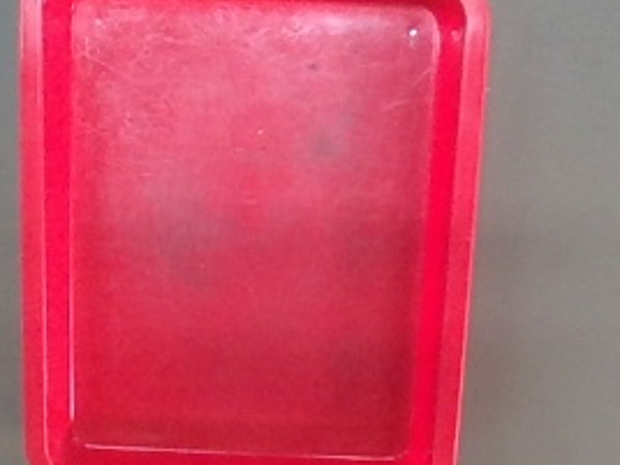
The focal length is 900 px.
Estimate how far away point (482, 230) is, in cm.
54.8
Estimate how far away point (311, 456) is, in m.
0.575
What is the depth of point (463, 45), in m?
0.504
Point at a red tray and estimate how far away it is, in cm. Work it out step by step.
Pixel: (253, 126)
Edges: (24, 223), (472, 237)
Size in pixels = √((472 − 24)² + (237 − 223)²) = 448 px
Actual size ≈ 26.3 cm
Distance = focal length × actual size / size in pixels = 900 × 26.3 / 448 = 52.8 cm
